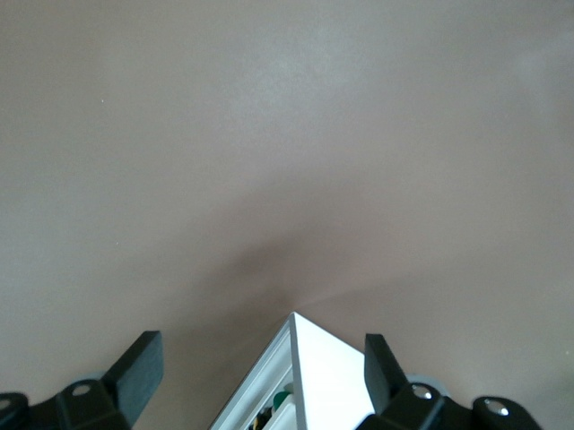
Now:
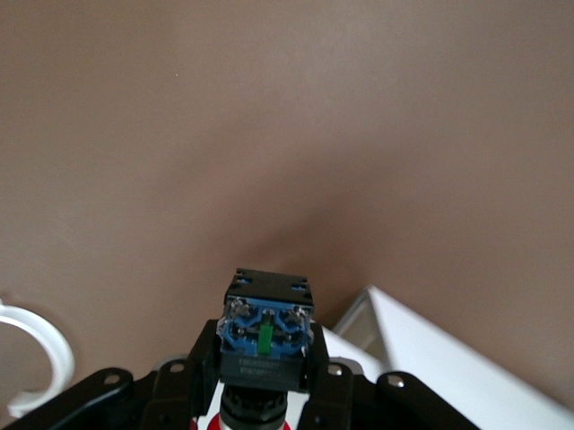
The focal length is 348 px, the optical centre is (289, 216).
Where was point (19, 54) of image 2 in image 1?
out of view
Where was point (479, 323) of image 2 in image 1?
[398, 348]
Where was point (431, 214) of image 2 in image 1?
[351, 243]
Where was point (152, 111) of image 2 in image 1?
[76, 136]
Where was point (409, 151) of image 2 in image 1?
[329, 184]
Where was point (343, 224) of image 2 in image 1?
[267, 252]
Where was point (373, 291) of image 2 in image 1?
[297, 318]
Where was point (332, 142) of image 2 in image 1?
[256, 174]
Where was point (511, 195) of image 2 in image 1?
[421, 227]
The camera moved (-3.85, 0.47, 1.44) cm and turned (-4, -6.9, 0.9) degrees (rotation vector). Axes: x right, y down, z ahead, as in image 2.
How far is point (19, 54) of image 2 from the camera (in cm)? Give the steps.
In image 1: out of view, so can't triangulate
Estimated depth: about 39.5 cm
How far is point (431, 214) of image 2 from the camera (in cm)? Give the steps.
In image 1: (351, 243)
Lens distortion: small
Corrected for the turn = (351, 243) rotated by (4, 6.9, -0.9) degrees = (395, 218)
Parallax in x = 395 - 431 = -36 px
Pixels from centre = 395 - 289 = 106 px
Depth = (focal length * move right - pixels from centre * move ahead) / parallax = (348 * (-3.85) - 106 * 1.44) / (-36) = (-1339.8 - 152.64) / (-36) = -1492.44 / (-36) = 41.5 cm
